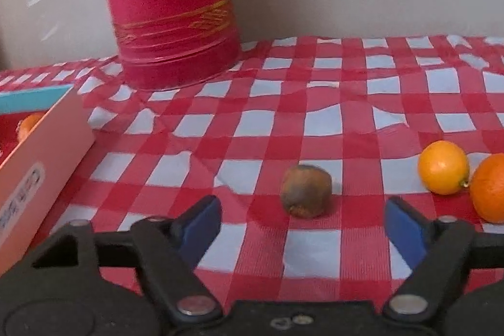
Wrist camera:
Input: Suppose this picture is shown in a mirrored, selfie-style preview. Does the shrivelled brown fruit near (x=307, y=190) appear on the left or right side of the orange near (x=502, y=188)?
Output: right
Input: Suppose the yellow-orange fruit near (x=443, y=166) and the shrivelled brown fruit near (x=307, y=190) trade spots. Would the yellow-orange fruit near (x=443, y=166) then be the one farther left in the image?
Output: yes
